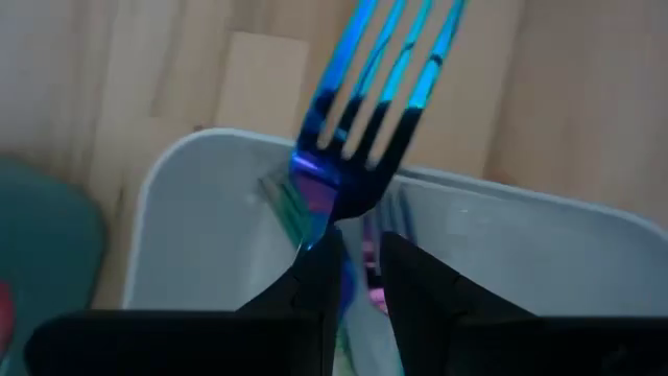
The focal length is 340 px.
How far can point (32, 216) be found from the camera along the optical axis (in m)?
0.16

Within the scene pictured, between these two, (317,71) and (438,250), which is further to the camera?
(317,71)

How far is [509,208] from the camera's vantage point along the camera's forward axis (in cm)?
14.2

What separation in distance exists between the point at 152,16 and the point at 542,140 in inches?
8.20

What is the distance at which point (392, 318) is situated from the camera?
0.09 metres

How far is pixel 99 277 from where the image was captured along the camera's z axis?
0.628 ft

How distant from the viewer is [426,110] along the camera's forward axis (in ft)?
0.53

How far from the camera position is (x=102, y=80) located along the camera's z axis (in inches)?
7.38

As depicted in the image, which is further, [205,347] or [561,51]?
[561,51]

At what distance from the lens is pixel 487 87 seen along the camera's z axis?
157 millimetres

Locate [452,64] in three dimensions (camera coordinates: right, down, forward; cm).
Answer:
(5.5, -6.0, 15.9)

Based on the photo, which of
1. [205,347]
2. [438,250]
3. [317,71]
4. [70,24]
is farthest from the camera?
[70,24]

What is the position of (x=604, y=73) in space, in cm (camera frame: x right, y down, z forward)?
(12.0, -5.2, 14.9)

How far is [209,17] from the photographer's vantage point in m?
0.18

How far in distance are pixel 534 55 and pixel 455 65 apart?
0.04 m

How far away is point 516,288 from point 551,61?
0.10 m

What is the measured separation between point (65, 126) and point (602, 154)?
279 millimetres
